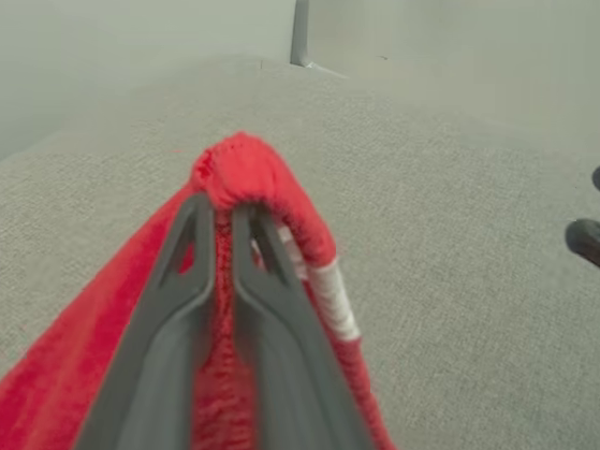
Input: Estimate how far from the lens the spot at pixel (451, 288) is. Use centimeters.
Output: roughly 36.0 centimeters
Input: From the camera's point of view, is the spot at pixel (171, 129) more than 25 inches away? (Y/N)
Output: N
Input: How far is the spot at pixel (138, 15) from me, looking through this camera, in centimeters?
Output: roughly 79.8 centimeters
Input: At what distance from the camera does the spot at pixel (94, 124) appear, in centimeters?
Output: roughly 46.1 centimeters
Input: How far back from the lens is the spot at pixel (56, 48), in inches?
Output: roughly 27.0 inches
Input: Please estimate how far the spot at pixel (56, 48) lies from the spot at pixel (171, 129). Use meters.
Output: roughly 0.361 meters
